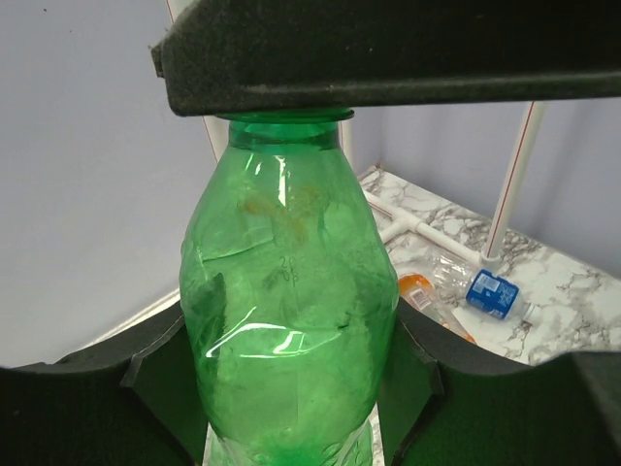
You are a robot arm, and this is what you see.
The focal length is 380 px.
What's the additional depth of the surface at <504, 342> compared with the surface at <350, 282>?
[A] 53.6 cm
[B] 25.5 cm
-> [A]
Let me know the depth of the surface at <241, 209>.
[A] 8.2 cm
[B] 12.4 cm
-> [A]
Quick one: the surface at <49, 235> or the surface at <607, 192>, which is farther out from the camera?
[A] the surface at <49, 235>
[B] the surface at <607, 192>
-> [B]
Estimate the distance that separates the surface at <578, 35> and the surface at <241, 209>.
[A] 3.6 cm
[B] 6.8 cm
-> [B]
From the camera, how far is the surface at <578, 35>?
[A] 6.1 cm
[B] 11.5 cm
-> [A]
